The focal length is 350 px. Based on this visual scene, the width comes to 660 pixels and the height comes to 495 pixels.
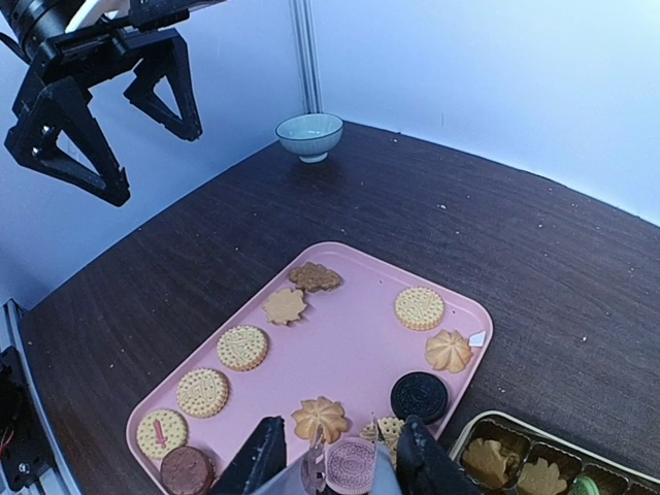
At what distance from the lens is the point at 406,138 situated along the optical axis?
62.2 centimetres

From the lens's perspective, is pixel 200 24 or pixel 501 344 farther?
pixel 200 24

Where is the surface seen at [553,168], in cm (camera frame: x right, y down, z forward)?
(36.7, -12.8, 50.1)

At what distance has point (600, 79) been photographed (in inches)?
14.52

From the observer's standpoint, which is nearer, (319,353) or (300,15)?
(319,353)

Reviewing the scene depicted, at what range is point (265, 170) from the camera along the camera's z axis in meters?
0.574

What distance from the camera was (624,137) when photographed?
0.387 m

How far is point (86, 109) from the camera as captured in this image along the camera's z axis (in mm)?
138

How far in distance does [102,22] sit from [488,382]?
1.281 ft

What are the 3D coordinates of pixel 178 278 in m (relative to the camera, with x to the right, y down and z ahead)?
(-0.190, 0.042, 0.397)

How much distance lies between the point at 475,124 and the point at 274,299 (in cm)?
45.8

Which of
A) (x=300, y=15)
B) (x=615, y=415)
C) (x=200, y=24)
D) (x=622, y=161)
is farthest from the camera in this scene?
(x=300, y=15)

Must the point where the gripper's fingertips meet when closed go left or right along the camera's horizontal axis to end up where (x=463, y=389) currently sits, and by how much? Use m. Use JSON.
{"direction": "right", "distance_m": 0.103}

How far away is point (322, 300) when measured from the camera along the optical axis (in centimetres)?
35.3

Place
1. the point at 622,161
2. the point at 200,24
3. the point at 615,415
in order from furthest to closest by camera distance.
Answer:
the point at 200,24 → the point at 622,161 → the point at 615,415

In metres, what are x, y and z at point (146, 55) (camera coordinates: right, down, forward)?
(-0.132, -0.133, 0.197)

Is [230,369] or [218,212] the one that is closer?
[230,369]

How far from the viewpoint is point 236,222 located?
0.471 m

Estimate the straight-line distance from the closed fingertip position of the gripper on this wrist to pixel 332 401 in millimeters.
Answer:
194

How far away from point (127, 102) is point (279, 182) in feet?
0.925

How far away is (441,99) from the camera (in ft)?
1.875

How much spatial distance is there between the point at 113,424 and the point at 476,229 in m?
0.463

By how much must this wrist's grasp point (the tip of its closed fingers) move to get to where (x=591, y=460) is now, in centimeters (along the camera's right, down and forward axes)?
(16.8, 8.8, 6.5)

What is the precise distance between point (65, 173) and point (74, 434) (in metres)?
0.265

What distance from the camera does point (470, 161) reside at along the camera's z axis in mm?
549

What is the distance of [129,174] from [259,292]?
33.8 centimetres

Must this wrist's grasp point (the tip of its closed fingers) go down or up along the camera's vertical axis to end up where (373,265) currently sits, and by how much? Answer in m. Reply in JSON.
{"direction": "up", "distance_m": 0.032}
